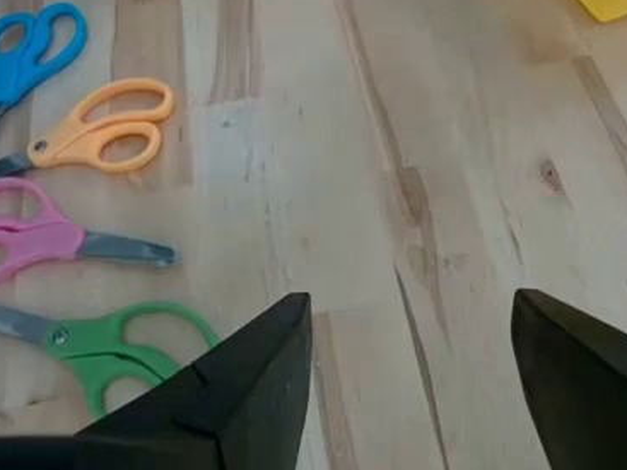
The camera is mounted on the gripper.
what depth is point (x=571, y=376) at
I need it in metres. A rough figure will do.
0.08 metres.

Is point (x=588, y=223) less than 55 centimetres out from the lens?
yes

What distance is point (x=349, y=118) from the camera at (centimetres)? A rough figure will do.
29 centimetres from the camera.

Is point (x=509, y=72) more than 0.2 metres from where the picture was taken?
yes

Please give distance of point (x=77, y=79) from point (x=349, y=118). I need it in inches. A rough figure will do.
Straight line: 6 inches.

